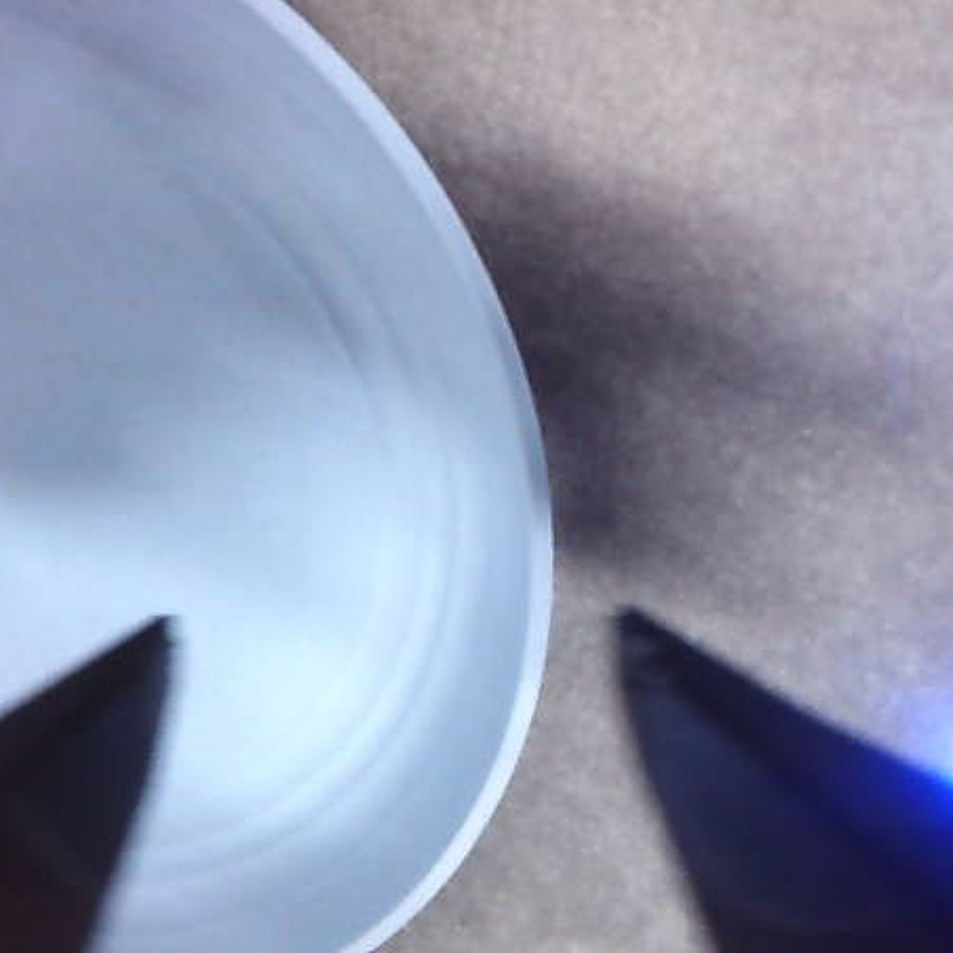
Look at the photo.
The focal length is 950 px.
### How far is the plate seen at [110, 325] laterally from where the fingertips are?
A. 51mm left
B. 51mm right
A. 51mm left

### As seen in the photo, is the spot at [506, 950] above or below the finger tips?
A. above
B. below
B. below

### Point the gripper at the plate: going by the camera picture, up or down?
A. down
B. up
B. up

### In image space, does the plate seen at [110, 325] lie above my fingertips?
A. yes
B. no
A. yes

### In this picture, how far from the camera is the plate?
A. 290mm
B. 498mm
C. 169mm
C. 169mm

